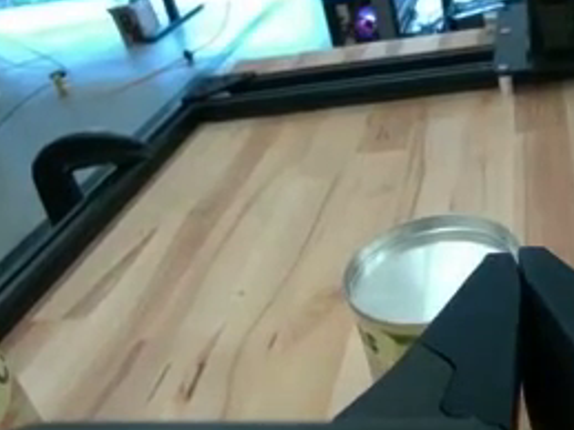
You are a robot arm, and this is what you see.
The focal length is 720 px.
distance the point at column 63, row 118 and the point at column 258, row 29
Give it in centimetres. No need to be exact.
106 cm
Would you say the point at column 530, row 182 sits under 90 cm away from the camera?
Yes
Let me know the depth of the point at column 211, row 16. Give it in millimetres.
Looks like 4429 mm.
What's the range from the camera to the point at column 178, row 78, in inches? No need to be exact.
Around 146 in.
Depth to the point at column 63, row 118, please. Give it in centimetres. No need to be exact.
It's 364 cm away.
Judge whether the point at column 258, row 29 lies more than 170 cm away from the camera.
Yes
